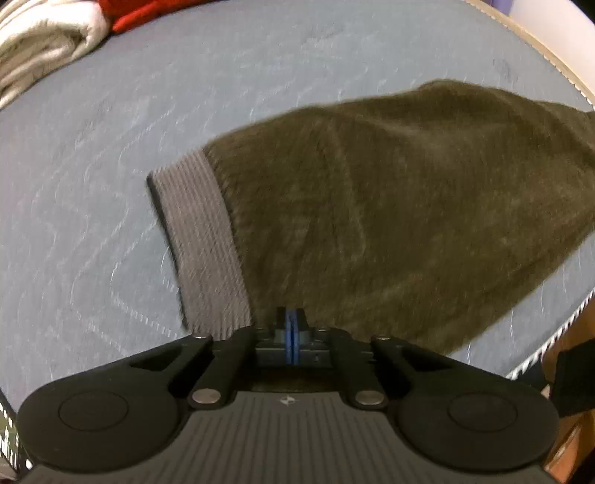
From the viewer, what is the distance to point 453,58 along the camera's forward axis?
1.211 feet

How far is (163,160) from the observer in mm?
260

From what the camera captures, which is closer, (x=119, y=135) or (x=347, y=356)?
(x=347, y=356)

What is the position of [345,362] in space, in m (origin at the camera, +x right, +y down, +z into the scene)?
(0.017, 0.035, 0.078)

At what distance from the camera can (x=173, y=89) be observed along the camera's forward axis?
32.2 centimetres

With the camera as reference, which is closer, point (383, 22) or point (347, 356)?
point (347, 356)

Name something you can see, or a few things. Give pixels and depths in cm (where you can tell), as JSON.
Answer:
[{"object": "grey ribbed band", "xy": [200, 242]}, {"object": "grey quilted bed", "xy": [222, 93], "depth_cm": 30.7}]

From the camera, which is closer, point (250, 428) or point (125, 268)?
point (250, 428)

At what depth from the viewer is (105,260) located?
215 mm

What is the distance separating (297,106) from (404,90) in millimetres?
159

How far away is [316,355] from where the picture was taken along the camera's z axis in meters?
0.097

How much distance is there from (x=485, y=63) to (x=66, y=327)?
0.804m

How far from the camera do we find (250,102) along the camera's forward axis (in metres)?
0.295

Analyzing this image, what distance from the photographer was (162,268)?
0.212 metres

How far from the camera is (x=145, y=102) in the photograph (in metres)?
0.314

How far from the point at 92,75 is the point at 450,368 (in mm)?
721

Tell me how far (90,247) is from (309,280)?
21.6cm

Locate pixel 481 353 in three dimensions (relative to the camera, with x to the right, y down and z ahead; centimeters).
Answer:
(15.5, 8.5, 17.1)
